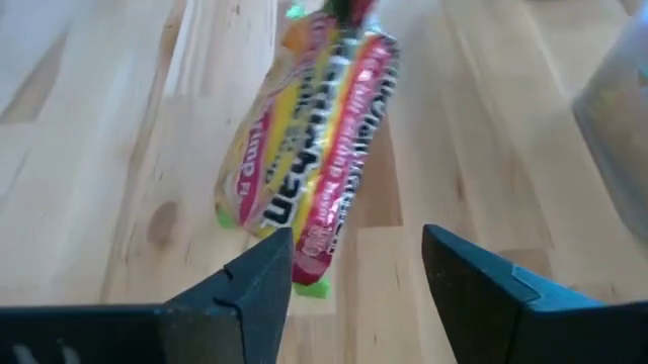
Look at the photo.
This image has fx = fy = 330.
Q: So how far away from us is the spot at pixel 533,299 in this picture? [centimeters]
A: 6.0
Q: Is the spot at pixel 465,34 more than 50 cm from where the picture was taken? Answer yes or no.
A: No.
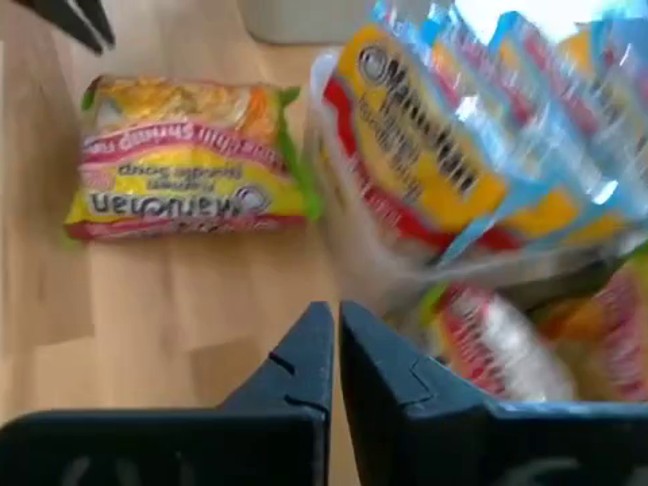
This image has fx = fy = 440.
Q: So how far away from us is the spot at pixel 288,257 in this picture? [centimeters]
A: 26.8
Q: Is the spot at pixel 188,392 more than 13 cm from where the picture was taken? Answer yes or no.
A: Yes.
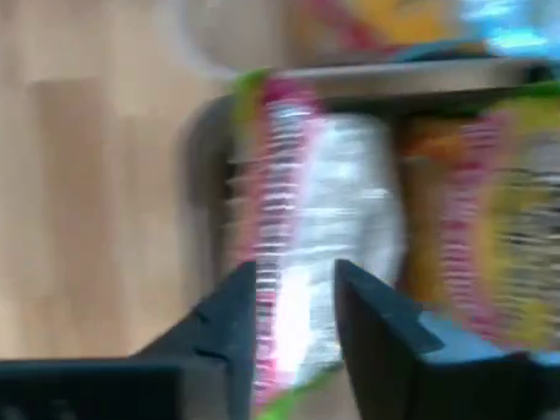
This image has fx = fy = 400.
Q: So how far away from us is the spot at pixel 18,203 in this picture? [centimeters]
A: 21.2
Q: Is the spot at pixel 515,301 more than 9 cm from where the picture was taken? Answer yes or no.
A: Yes.
